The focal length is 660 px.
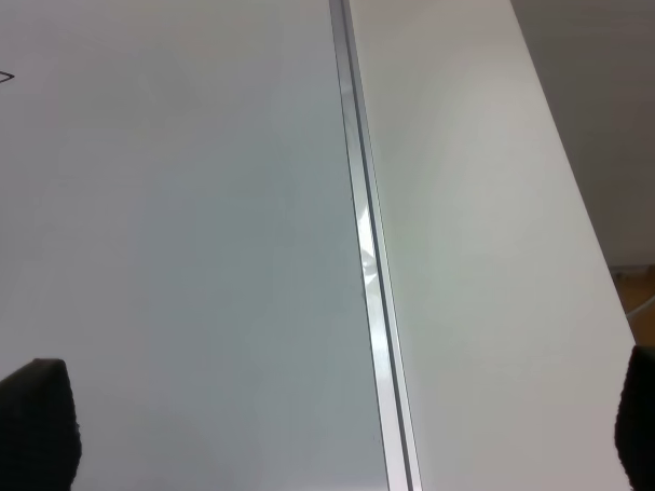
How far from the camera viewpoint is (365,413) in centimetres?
38.5

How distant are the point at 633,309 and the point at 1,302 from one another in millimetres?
1240

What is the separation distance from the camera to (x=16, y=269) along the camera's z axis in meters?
0.422

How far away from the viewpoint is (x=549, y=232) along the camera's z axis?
478 mm

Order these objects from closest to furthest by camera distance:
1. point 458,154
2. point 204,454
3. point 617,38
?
point 204,454 < point 458,154 < point 617,38

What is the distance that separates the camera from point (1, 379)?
1.247 feet

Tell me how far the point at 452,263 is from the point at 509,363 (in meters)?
0.079

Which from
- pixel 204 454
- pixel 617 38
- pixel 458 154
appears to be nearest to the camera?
pixel 204 454

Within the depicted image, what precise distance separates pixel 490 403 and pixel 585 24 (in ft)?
1.873

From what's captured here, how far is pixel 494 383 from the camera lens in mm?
404

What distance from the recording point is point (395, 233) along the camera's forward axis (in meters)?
0.466

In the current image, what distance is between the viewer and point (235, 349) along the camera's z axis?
0.402 m

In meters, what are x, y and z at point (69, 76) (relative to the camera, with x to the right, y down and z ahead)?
(-0.205, -0.135, 0.532)

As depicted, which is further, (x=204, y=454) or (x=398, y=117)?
(x=398, y=117)

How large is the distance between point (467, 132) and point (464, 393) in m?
0.228

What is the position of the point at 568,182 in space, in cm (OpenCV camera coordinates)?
(18.6, -4.8, 50.8)

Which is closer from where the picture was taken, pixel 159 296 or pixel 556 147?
pixel 159 296

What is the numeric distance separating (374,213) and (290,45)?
19.5 cm

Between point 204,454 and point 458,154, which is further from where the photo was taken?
point 458,154

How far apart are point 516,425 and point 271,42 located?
0.376 metres

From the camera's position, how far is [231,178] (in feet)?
1.576

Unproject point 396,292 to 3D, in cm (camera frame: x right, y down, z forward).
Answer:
(4.6, 3.2, 43.8)

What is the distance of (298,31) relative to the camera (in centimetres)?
58.9
